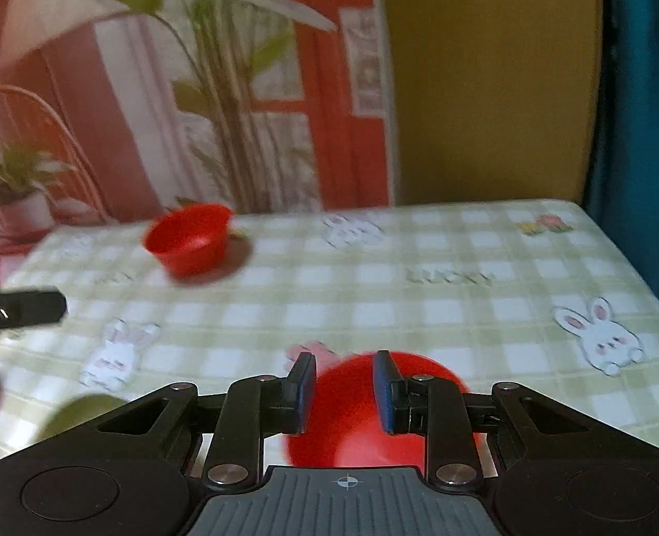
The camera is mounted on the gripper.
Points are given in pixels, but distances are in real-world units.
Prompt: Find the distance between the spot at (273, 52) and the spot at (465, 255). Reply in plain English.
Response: As the crow flies, the spot at (273, 52) to the spot at (465, 255) is 0.361 m.

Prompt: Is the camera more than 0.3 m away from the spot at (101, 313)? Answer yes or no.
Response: Yes

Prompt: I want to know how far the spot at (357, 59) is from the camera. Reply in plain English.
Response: The z-distance from the camera to the spot at (357, 59) is 0.458 m.

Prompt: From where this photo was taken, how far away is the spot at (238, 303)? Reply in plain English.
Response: The range from the camera to the spot at (238, 303) is 0.417 m.

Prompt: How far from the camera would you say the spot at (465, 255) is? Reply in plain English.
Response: The spot at (465, 255) is at a depth of 0.437 m.

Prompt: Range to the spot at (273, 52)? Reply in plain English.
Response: The camera sees the spot at (273, 52) at a depth of 0.460 m.

